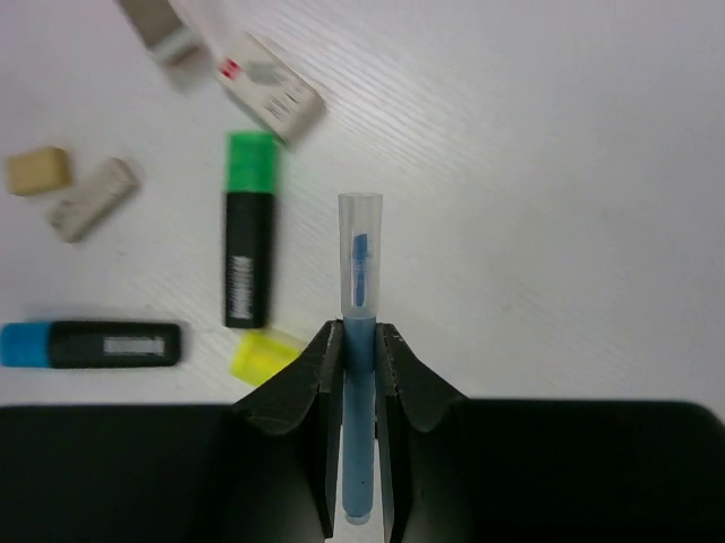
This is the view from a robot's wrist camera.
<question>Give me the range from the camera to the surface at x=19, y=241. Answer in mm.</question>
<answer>266 mm.</answer>
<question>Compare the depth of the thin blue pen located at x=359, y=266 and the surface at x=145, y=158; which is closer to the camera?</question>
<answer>The thin blue pen located at x=359, y=266.</answer>
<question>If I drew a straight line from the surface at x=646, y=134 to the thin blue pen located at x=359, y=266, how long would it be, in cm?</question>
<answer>17.6 cm.</answer>
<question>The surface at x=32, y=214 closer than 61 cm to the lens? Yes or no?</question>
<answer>Yes.</answer>
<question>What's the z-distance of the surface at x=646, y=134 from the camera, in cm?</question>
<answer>22.0 cm.</answer>
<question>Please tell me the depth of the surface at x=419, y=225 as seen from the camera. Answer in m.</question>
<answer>0.234 m.</answer>
